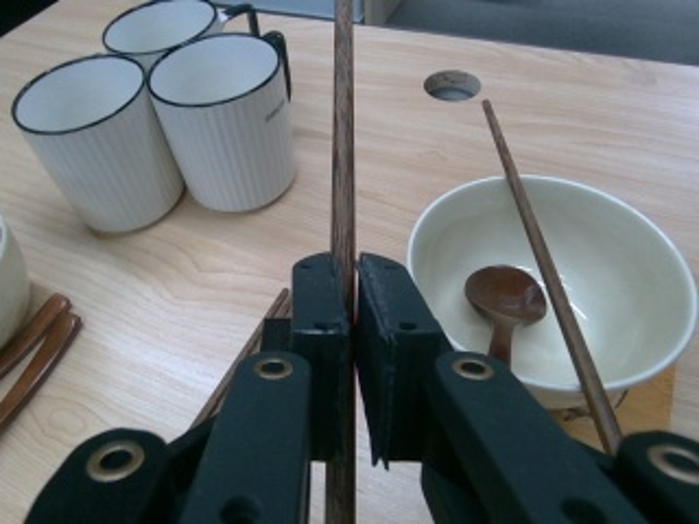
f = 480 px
To fit around the mug seen at x=158, y=108, the fingers should spread 81 mm.
The object referred to as the mug seen at x=158, y=108 is roughly 120 mm long.
Of the mug seen at x=158, y=108 and the spoon seen at x=503, y=300, the shallower in depth is the spoon.
The 3D distance between the spoon seen at x=503, y=300 and the mug seen at x=158, y=108 comes to 230 mm.
